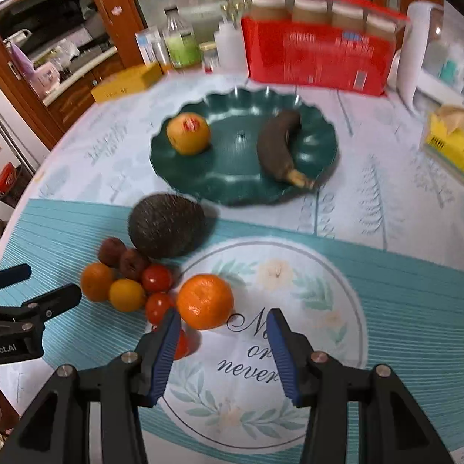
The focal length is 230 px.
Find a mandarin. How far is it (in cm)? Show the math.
Position in the image: (206, 302)
Edges: (194, 275), (215, 327)
Size in the image = sqrt((215 - 194)^2 + (327 - 275)^2) = 56 px
Actual size ≈ 4.4 cm
Depth = focal length * actual size / size in the image = 230 * 4.4 / 56 = 18.1 cm
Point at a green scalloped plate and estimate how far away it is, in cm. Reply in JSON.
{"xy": [241, 174], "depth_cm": 24.6}
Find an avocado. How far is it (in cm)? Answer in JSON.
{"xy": [167, 226], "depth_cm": 18.4}
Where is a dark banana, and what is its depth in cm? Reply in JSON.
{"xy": [278, 144], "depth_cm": 21.6}
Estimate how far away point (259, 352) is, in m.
0.18
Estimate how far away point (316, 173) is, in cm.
20.5
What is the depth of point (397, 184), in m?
0.21
